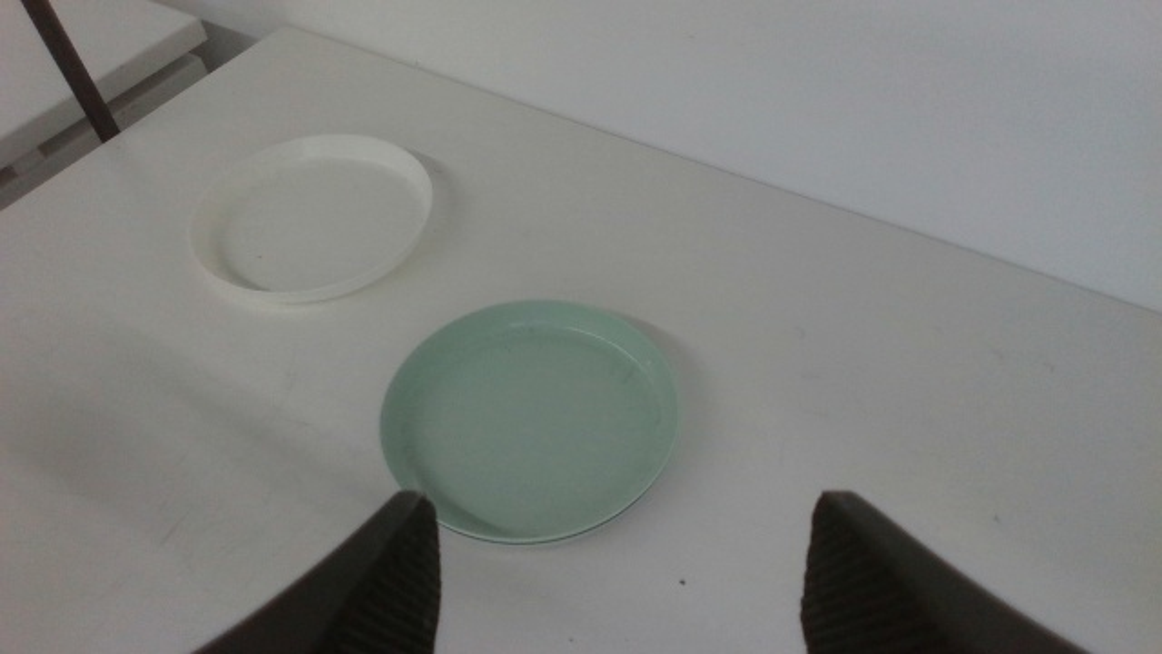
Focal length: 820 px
Quick one: is the green bowl under 10 inches wide? Reply YES or NO. Answer: YES
